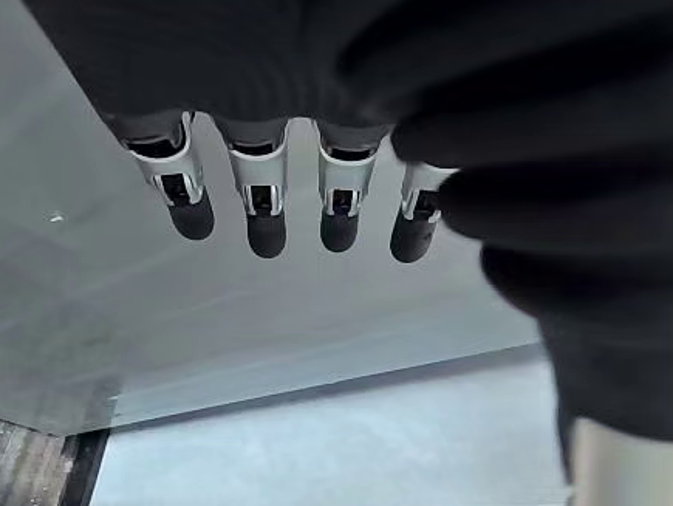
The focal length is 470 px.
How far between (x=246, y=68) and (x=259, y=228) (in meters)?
0.116

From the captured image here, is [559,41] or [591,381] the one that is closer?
[559,41]

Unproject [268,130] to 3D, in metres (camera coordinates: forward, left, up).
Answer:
(0.135, 0.019, 0.034)

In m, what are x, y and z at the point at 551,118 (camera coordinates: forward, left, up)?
(0.052, -0.024, 0.015)

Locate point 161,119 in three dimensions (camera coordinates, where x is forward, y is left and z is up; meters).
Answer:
(0.112, 0.040, 0.030)

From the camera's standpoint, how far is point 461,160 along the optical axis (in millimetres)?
61

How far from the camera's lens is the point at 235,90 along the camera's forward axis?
83mm

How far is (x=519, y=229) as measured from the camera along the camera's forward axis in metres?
0.060

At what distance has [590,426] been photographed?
3.16 inches

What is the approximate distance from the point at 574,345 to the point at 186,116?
107 mm

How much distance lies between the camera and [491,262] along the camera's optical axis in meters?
0.070

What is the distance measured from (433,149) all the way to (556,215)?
0.058 ft

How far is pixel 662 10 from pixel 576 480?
9.0cm

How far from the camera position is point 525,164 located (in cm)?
5.7

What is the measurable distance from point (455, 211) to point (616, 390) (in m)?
0.038

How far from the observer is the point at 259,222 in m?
0.185

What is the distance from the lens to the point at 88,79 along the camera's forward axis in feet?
0.295

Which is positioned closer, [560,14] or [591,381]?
[560,14]

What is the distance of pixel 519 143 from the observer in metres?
0.056

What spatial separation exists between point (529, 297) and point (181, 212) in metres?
0.123
